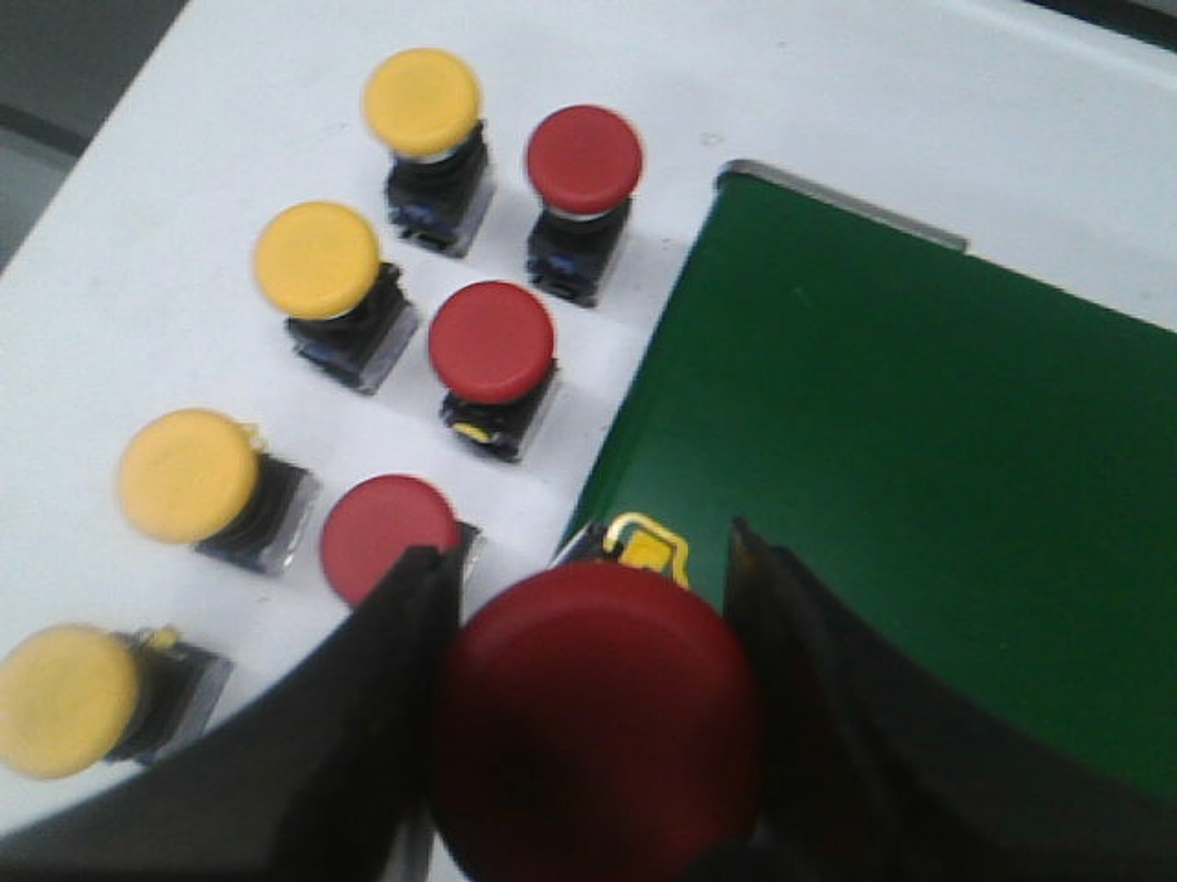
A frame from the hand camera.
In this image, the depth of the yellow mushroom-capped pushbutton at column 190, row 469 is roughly 10.2 inches.
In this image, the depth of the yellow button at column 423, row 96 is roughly 11.6 inches.
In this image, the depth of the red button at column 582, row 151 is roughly 11.4 inches.
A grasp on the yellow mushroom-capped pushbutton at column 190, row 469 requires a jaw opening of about 1.5 inches.
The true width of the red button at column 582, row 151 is 1.4 inches.
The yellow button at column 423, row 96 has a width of 1.5 inches.
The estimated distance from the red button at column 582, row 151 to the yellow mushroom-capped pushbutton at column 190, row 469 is 6.0 inches.
